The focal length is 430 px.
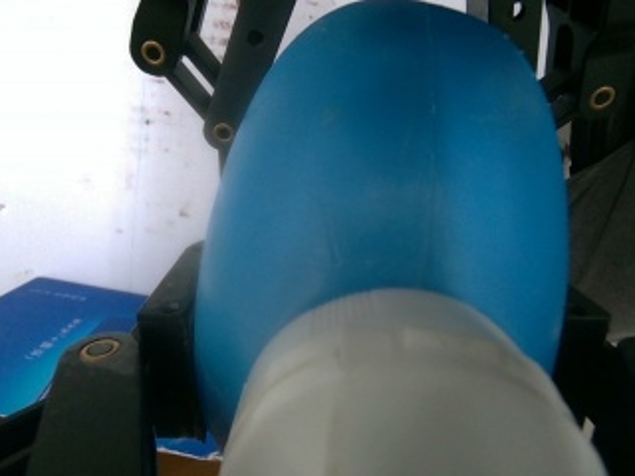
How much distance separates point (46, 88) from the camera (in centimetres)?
32.4

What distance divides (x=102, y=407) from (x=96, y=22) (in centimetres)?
33.3

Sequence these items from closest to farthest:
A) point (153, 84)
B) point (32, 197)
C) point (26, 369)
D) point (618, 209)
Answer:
point (26, 369) → point (153, 84) → point (32, 197) → point (618, 209)

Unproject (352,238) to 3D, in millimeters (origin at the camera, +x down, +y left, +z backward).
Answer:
(0, -6, -70)

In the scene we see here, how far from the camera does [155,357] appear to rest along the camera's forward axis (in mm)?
86

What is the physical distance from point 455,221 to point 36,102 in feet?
1.204

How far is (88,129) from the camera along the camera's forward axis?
0.333m

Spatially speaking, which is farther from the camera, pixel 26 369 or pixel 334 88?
pixel 26 369

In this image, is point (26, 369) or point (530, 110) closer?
point (530, 110)

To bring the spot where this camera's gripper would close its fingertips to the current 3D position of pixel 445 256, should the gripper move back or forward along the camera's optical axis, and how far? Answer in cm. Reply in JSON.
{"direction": "back", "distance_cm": 4.4}

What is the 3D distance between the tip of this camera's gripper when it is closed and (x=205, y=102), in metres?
0.061

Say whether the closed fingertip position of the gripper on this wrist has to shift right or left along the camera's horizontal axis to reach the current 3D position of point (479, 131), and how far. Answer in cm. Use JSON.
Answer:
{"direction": "right", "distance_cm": 2.0}

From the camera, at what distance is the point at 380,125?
0.232 ft

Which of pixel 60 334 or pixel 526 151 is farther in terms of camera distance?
pixel 60 334

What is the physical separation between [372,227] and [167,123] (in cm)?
30.2

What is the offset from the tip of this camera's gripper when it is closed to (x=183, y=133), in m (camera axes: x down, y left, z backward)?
(-0.089, 0.111, -0.219)

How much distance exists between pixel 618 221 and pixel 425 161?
0.448 meters

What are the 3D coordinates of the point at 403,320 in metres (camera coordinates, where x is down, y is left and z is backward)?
(0.012, -0.012, -0.061)

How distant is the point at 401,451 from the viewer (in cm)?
4.9

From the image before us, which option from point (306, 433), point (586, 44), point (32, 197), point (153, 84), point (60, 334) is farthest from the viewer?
point (32, 197)

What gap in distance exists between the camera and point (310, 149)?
2.87 inches

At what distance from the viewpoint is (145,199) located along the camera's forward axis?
0.348 m

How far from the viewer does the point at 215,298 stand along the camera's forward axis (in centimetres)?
8.0

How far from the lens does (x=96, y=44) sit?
0.314 metres

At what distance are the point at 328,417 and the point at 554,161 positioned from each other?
59 mm

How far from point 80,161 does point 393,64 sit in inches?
13.29

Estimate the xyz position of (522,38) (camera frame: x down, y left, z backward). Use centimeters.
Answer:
(-5.5, -5.6, -11.9)
